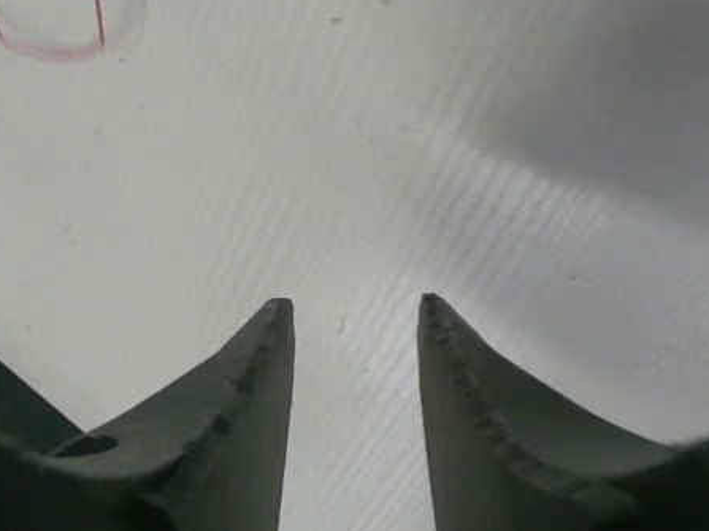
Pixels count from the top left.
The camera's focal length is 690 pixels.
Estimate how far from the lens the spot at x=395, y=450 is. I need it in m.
Looking through the camera, the spot at x=395, y=450 is about 0.256 meters away.
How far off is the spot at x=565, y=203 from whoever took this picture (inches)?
The range from the camera to the spot at x=565, y=203 is 7.2 inches.
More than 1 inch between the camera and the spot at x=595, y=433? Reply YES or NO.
YES.
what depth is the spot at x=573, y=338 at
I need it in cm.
In this image, the depth of the spot at x=573, y=338 is roughly 20.0 centimeters.
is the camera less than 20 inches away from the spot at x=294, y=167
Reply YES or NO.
YES.
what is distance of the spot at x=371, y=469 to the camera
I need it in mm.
The camera is separated from the spot at x=371, y=469 by 267 millimeters.
